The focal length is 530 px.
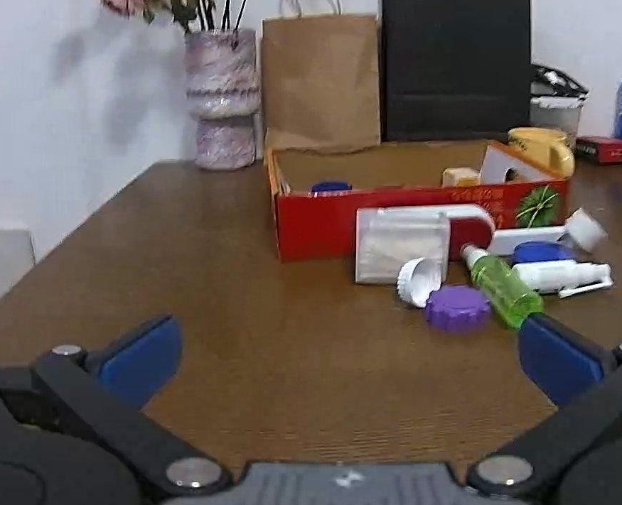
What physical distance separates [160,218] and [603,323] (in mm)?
533

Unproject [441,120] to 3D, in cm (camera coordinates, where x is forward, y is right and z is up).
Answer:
(85.4, 21.9, 22.1)

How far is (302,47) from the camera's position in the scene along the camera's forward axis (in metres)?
0.876

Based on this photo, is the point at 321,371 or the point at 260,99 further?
the point at 260,99

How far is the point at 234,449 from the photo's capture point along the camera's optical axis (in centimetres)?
29.9

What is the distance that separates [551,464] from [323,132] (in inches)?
34.44

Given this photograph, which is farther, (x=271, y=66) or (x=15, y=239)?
(x=15, y=239)

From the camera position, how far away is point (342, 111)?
889 mm

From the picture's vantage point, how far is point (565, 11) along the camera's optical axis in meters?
0.866

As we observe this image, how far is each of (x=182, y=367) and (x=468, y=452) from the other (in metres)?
0.207

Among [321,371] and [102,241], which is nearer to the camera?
[321,371]

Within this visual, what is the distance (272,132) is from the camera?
3.068ft

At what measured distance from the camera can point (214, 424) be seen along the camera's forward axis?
320 millimetres

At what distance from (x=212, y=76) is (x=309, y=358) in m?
0.598

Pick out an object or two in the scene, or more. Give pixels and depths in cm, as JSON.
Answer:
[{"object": "white spray bottle", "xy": [564, 275], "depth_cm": 43.3}, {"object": "brown paper bag", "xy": [320, 90], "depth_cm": 88.7}, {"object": "green bottle", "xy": [504, 285], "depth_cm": 41.5}, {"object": "black bag", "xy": [456, 62], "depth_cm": 81.7}, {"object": "red cardboard box", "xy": [340, 214], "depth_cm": 53.0}, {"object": "red-and-white case", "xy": [472, 225], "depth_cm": 50.3}]

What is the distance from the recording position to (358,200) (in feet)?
1.717

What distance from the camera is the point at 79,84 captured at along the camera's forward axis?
966mm

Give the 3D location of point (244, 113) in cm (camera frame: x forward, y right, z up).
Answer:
(86.9, -11.3, 23.2)
